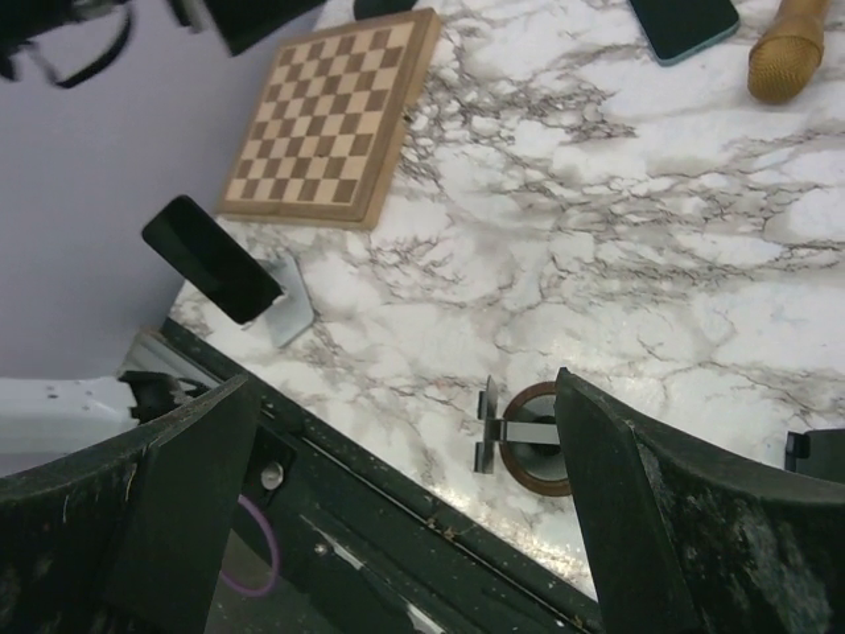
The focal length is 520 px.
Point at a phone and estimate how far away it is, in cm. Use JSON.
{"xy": [182, 234], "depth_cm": 53.1}
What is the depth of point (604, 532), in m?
0.11
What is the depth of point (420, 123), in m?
0.62
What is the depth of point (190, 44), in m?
0.70
